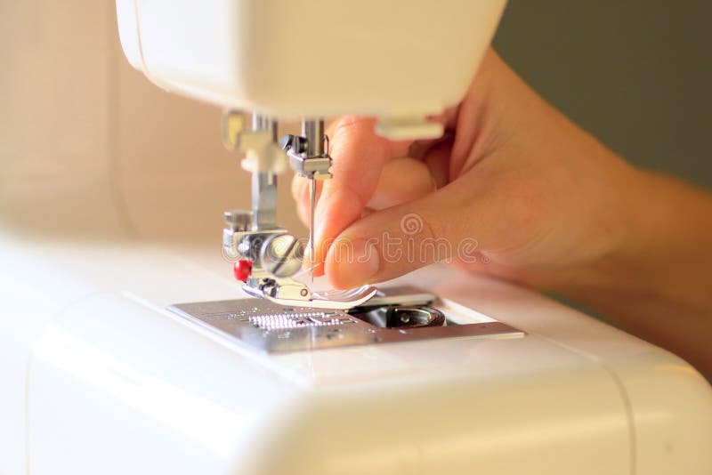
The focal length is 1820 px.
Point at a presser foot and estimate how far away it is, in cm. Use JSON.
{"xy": [304, 295], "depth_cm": 45.9}
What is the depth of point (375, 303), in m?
0.498
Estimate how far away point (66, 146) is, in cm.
56.3
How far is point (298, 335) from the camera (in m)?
0.452
